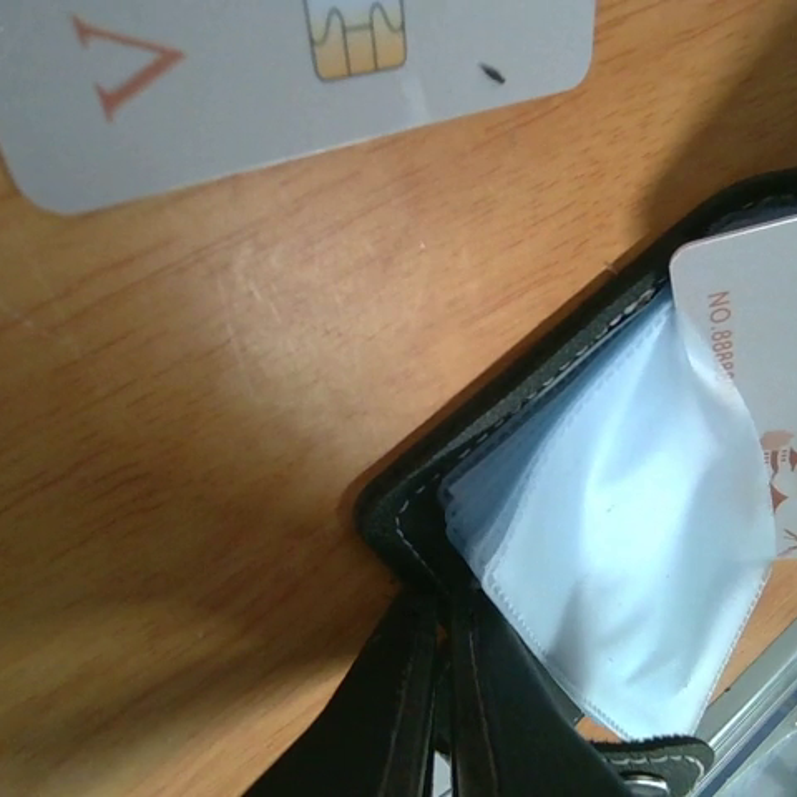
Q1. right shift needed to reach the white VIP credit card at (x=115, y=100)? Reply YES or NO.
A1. NO

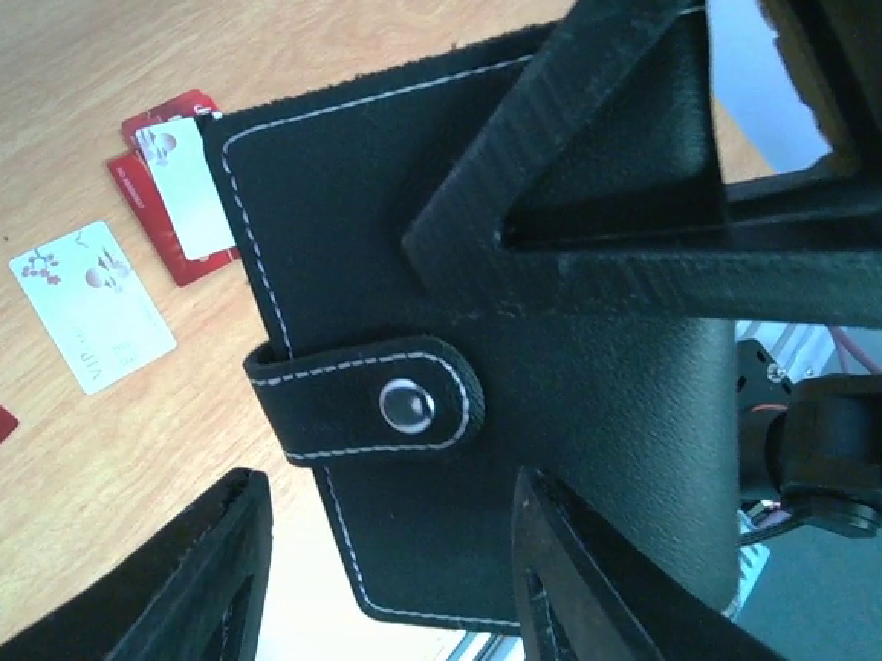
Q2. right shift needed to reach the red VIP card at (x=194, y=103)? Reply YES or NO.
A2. NO

